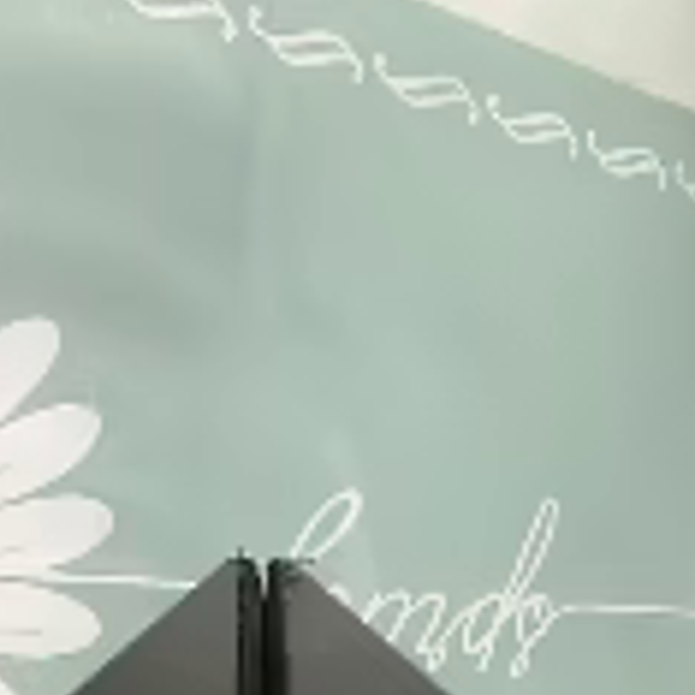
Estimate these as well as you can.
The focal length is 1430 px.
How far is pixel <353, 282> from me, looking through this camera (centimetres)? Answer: approximately 31cm
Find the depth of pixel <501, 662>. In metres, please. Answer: approximately 0.35m
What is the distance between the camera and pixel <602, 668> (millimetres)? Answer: approximately 371mm
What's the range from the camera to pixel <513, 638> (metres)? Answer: approximately 0.35m
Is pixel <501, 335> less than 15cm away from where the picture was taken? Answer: no
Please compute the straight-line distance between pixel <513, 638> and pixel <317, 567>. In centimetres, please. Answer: approximately 7cm
